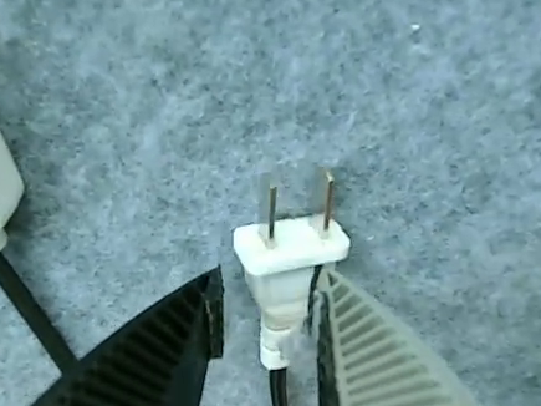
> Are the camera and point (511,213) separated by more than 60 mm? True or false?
True
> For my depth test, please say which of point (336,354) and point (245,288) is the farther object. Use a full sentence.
Seen from the camera, of point (336,354) and point (245,288) the further one is point (245,288).
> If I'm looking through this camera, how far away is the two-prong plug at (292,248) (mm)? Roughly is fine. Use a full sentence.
Seen from the camera, the two-prong plug at (292,248) lies at a depth of 114 mm.
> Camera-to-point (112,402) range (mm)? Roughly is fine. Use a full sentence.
Point (112,402) is at a depth of 87 mm.
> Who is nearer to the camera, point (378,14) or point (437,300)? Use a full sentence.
Looking at point (378,14) and point (437,300), the camera sits closer to point (378,14).
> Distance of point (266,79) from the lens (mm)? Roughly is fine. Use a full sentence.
The estimated depth of point (266,79) from the camera is 98 mm.
